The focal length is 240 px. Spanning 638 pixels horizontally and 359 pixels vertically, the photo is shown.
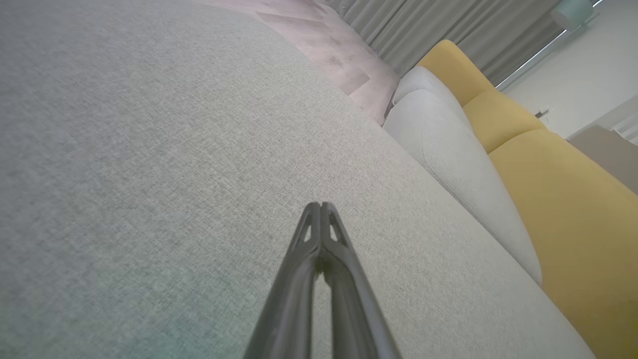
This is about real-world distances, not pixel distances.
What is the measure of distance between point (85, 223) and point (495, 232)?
2.494 ft

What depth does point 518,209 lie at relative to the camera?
986 mm

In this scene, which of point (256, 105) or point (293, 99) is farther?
point (293, 99)

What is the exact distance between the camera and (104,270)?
99 mm

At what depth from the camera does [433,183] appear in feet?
1.266

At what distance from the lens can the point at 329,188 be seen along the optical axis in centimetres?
20.6

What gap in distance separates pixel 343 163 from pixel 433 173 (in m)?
0.442

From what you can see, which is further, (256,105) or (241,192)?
(256,105)

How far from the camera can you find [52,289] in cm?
8.7

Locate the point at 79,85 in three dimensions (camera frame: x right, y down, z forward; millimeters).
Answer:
(-140, -62, 134)

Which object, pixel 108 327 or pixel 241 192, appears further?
pixel 241 192

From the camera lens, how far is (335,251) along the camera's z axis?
0.076 metres

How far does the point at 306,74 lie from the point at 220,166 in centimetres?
23.3

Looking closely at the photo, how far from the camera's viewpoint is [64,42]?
14.4 cm

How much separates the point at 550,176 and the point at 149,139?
136.1cm

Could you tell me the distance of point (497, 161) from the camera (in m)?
1.346

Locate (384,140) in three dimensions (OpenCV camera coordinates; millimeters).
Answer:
(95, -74, 357)

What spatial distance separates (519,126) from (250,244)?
1825mm

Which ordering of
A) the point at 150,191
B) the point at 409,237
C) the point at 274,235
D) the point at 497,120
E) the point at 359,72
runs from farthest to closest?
1. the point at 359,72
2. the point at 497,120
3. the point at 409,237
4. the point at 274,235
5. the point at 150,191

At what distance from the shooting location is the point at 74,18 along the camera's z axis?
16.0cm

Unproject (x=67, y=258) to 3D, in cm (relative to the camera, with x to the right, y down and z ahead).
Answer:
(-10.2, 2.7, 9.4)

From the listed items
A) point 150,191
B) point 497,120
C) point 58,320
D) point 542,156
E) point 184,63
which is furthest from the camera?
point 497,120

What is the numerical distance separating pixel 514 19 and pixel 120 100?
3.836 m
